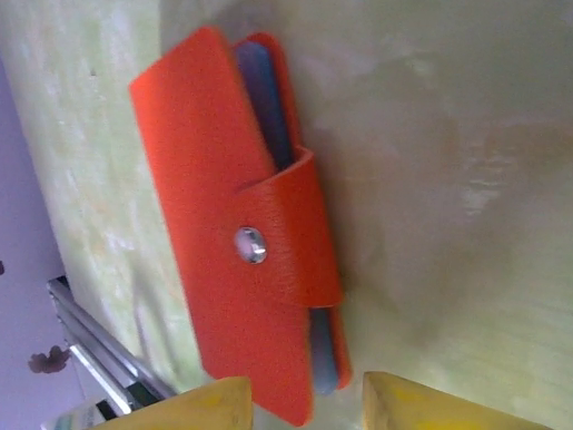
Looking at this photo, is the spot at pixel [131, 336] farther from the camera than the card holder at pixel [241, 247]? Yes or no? Yes
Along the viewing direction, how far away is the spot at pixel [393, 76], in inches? 3.4 inches
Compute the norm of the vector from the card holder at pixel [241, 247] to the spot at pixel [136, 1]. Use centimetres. 10.4 centimetres
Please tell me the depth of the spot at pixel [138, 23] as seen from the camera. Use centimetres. 16.0 centimetres
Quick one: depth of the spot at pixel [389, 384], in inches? 3.2 inches
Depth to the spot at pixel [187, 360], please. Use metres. 0.222 metres
